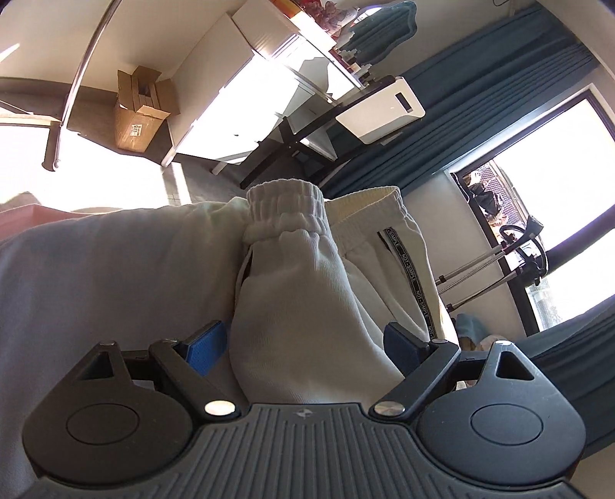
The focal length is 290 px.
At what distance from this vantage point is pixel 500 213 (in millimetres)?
1591

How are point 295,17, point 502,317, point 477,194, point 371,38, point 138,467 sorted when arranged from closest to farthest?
point 138,467 → point 295,17 → point 371,38 → point 502,317 → point 477,194

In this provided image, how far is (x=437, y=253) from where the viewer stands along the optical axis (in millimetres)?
1653

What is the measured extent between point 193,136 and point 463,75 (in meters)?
1.631

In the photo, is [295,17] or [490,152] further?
[490,152]

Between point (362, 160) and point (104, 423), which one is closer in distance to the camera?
point (104, 423)

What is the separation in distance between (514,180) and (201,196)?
1.893 meters

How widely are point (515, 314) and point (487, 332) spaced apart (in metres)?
0.231

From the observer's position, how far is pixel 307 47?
75.7cm

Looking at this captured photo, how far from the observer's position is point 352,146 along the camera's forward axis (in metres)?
1.626

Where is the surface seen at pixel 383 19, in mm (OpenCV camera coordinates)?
(406, -1224, 1066)

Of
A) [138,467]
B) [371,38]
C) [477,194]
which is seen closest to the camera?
[138,467]

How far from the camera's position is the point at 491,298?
4.920 ft

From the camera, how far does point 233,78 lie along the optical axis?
30.53 inches

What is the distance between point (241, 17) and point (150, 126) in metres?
0.530

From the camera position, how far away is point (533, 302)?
4.709 feet

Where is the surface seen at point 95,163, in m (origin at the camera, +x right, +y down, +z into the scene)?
(-0.748, -0.334, 0.794)

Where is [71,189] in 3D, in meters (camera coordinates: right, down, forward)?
(-0.760, -0.221, 0.695)

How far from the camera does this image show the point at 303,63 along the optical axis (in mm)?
825

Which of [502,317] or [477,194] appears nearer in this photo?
[502,317]

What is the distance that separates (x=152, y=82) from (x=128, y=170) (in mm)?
396

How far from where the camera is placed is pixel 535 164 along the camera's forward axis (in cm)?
139.4

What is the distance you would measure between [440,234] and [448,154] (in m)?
0.497
